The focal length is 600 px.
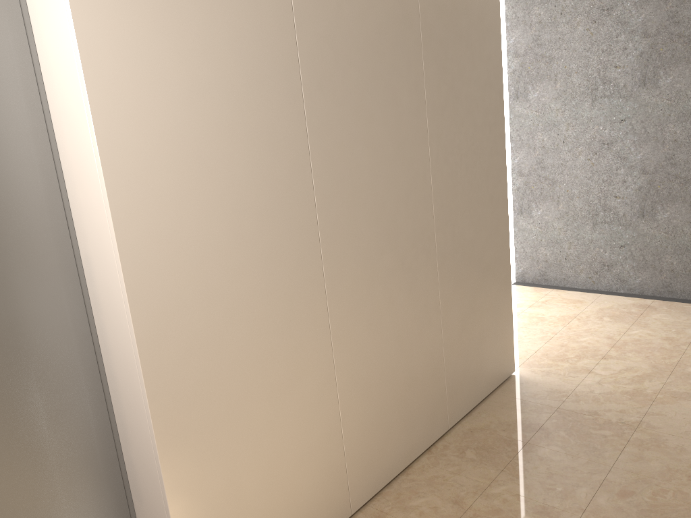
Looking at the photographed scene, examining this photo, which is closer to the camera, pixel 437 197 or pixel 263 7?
pixel 263 7

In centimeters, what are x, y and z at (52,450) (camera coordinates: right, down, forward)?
(-84, 55, 172)

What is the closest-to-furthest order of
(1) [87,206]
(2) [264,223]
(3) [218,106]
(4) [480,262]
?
(1) [87,206], (3) [218,106], (2) [264,223], (4) [480,262]

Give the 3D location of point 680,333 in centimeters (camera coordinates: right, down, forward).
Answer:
(225, 50, 402)

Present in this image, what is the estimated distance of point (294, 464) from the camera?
2237 mm

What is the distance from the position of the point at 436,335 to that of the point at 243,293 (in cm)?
127

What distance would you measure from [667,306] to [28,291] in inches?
173

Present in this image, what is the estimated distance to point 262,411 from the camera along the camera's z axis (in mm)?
2090

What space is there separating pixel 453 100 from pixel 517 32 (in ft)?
8.22

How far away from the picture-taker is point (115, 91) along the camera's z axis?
1.60 m

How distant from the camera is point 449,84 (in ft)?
9.43

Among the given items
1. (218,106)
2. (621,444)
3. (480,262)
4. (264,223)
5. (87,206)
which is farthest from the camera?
(480,262)

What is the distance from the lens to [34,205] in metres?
1.66

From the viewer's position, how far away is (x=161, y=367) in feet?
5.80

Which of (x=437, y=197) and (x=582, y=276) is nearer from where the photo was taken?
(x=437, y=197)

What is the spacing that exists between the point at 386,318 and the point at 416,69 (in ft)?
3.65

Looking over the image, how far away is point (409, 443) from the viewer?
2.83 meters

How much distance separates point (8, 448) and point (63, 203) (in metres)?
0.69

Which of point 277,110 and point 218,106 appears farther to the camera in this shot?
point 277,110

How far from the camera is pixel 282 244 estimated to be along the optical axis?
2.11 meters

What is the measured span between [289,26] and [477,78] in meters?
1.34

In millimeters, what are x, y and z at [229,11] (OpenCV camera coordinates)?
(-362, -769, 1860)

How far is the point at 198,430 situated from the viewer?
189 centimetres
